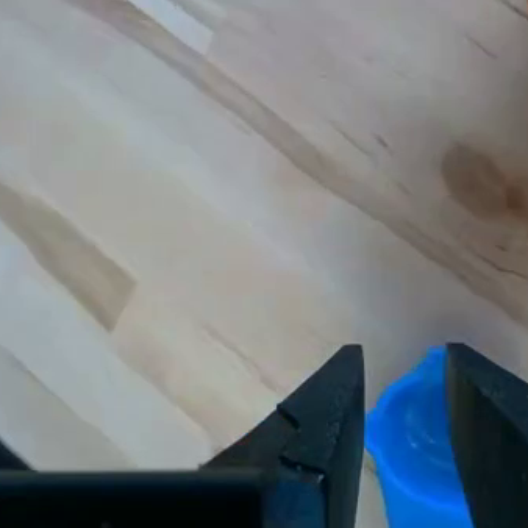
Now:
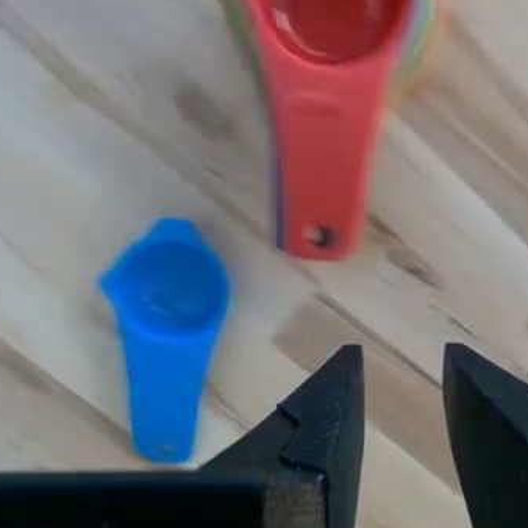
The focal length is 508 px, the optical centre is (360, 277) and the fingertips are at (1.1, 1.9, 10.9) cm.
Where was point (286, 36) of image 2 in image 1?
out of view
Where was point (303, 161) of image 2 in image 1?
out of view
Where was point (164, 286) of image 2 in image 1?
[435, 427]
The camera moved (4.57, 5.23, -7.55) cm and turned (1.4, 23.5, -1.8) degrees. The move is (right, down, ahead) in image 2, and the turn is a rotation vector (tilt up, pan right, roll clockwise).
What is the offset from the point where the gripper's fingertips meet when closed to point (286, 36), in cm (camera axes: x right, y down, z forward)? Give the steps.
Same point in image 1: out of view, so can't triangulate
Depth by eye ≈ 18.2 cm
Right of the camera = (x − centre x) × depth ÷ focal length = (286 − 360) × 18.2 ÷ 508 = -2.7 cm
Down from the camera = (y − centre y) × depth ÷ focal length = (36 − 277) × 18.2 ÷ 508 = -8.6 cm
From the fingertips = (right, down, depth) − fingertips = (-2.7, -8.6, 18.2) − (1.1, 1.9, 10.9) = (-3.8, -10.5, 7.3) cm
Between the fingers? no
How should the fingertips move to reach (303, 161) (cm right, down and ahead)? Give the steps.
Same point in image 1: out of view, so can't triangulate
Depth by eye ≈ 19.1 cm
Right of the camera = (x − centre x) × depth ÷ focal length = (303 − 360) × 19.1 ÷ 508 = -2.1 cm
Down from the camera = (y − centre y) × depth ÷ focal length = (161 − 277) × 19.1 ÷ 508 = -4.4 cm
From the fingertips = (right, down, depth) − fingertips = (-2.1, -4.4, 19.1) − (1.1, 1.9, 10.9) = (-3.2, -6.3, 8.2) cm
Between the fingers? no
